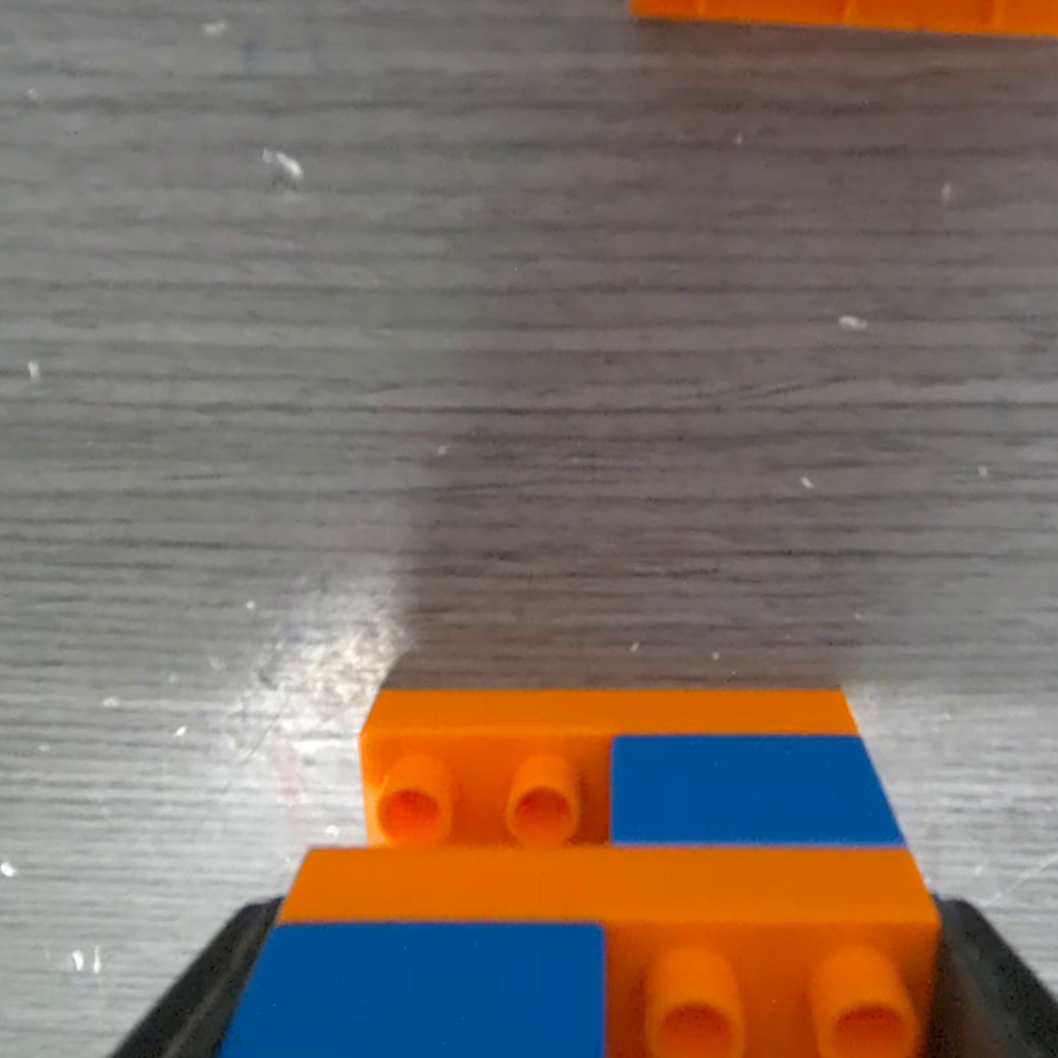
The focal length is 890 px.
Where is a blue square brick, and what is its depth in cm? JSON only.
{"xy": [397, 1024], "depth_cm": 7.5}
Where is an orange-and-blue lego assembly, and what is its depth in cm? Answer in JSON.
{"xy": [636, 997], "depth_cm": 8.6}
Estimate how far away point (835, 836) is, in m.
0.097
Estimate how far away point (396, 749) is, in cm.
11.1
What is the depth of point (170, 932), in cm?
13.1
